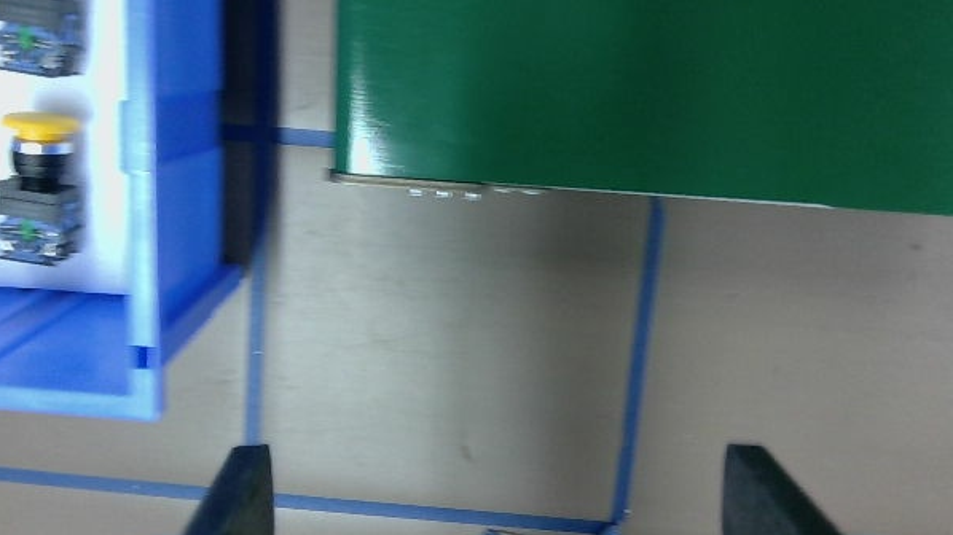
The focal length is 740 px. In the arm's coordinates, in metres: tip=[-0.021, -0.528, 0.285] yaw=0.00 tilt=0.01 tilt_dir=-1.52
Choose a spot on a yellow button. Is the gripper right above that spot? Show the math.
Yellow button: at (34, 126)
Going straight down, the gripper lands at: (471, 229)
Offset right in the image ≈ -0.227 m
Offset up in the image ≈ 0.070 m
Image right, in the arm's axes = (cos(yaw), sin(yaw)) = (cos(0.00), sin(0.00)) = (1.000, 0.000)
Image up, in the arm's axes = (-sin(yaw), cos(yaw)) = (0.000, 1.000)
Move = offset right · image right + offset up · image up = -0.227 · (1.000, 0.000) + 0.070 · (0.000, 1.000) = (-0.227, 0.070) m
New position = tip + move = (-0.021, -0.528) + (-0.227, 0.070) = (-0.248, -0.458) m
Distance to move = √((-0.227)² + 0.070²) = 0.238 m
Lined up (within 0.02 m)? 0.238 ≥ 0.02, so no
